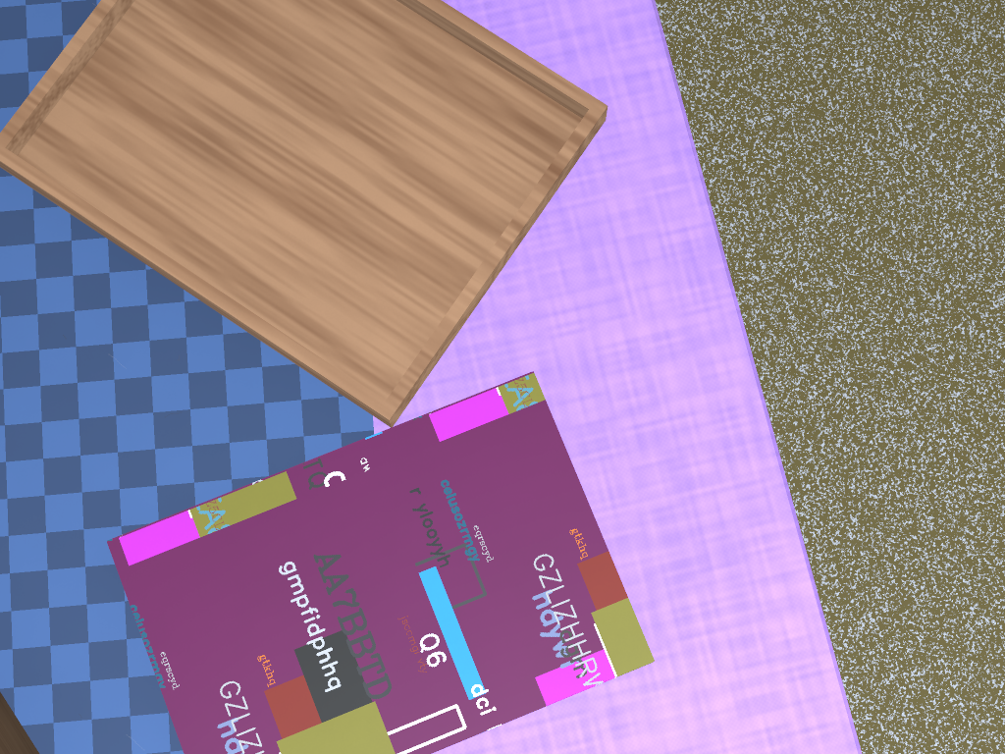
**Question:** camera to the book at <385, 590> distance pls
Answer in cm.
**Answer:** 83.1

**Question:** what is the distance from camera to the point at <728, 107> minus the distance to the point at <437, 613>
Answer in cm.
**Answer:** 93.5

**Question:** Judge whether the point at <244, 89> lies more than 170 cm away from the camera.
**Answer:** No

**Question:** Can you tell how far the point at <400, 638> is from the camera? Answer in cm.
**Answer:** 82.7

